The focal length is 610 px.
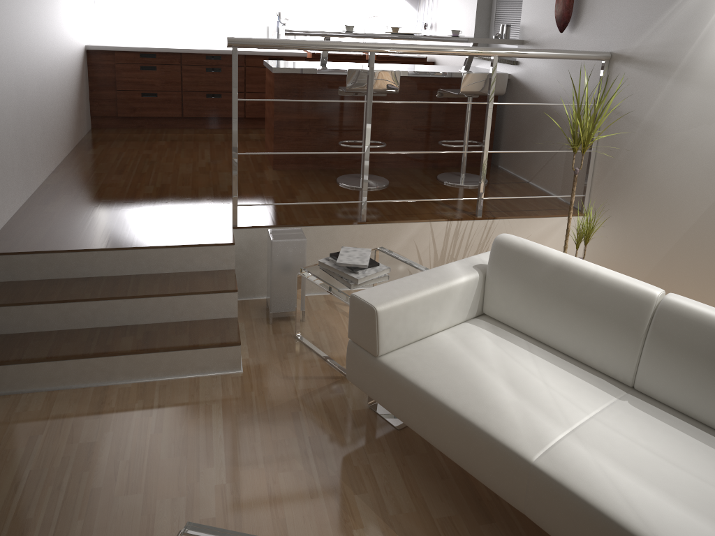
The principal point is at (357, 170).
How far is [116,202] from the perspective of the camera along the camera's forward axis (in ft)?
12.4

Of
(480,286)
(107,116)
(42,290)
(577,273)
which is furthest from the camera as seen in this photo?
(107,116)

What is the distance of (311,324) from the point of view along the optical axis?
3332 mm

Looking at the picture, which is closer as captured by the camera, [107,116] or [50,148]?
[50,148]

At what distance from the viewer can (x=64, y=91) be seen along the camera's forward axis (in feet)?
15.8

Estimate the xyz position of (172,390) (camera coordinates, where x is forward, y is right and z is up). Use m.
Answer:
(2.70, -0.81, -0.97)

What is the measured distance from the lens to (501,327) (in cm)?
258

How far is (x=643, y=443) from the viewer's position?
1.89m

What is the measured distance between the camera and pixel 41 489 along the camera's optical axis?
2114mm

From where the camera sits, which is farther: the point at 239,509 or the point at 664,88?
the point at 664,88

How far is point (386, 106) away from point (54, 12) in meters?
2.58

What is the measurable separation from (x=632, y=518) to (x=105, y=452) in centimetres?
182

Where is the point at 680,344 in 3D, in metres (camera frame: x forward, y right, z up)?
(2.06, 1.09, -0.59)

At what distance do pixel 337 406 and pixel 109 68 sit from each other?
4.43 metres

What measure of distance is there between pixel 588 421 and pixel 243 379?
1.52 meters

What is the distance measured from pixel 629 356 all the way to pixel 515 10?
365 cm

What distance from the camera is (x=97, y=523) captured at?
1.99m

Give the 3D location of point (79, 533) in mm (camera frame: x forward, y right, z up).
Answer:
(1947, -884, -1158)

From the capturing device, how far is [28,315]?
281 cm

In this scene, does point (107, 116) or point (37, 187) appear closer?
point (37, 187)

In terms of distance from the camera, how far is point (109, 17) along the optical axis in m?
6.31

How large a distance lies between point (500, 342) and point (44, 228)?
2.44 metres

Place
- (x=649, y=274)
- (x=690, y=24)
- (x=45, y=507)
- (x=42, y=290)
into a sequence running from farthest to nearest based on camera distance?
(x=649, y=274), (x=690, y=24), (x=42, y=290), (x=45, y=507)
